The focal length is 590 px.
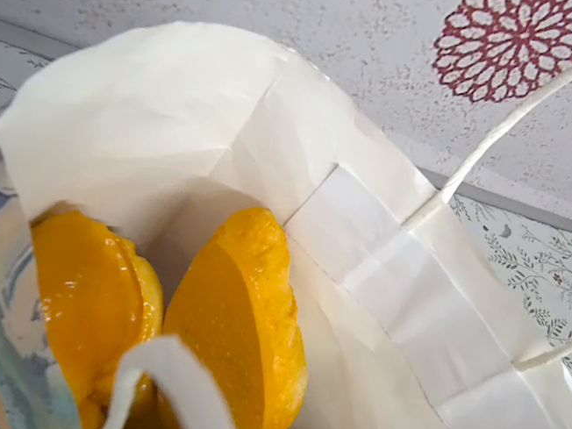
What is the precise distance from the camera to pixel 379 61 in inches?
23.52

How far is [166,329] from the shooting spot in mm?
254

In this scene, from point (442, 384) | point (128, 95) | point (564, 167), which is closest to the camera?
point (128, 95)

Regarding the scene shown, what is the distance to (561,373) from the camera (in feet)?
0.638

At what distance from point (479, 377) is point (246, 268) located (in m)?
0.095

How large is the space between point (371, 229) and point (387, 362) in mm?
56

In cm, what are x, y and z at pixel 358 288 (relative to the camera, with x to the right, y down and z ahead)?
(2.9, 2.9, 23.1)

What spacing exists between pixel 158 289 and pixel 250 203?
0.163 feet

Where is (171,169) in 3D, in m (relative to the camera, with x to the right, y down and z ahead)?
(-0.044, -0.014, 0.233)

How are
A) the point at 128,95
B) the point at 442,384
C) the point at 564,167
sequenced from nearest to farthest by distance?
the point at 128,95
the point at 442,384
the point at 564,167

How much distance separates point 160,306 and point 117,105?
8.2 centimetres

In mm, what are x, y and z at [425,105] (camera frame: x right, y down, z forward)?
(152, -106, 654)

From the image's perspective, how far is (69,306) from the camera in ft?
0.721

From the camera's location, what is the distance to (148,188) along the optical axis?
0.774 feet

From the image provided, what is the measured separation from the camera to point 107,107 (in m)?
0.188

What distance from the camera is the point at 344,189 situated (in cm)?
21.7

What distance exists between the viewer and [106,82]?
0.579 ft

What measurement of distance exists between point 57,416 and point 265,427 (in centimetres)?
11.8

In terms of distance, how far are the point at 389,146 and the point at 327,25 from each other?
1.235 ft

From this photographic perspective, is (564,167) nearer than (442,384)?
No

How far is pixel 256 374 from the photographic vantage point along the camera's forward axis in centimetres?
22.5
